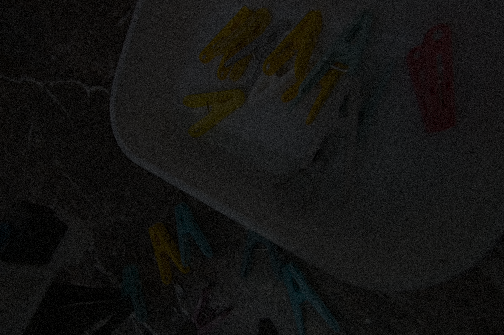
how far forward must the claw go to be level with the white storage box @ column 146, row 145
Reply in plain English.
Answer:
Approximately 13.2 centimetres.
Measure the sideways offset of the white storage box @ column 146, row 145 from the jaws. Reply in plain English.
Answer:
Estimate: 6.9 centimetres to the left.
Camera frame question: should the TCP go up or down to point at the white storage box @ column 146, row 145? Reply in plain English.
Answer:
Needs to go up.
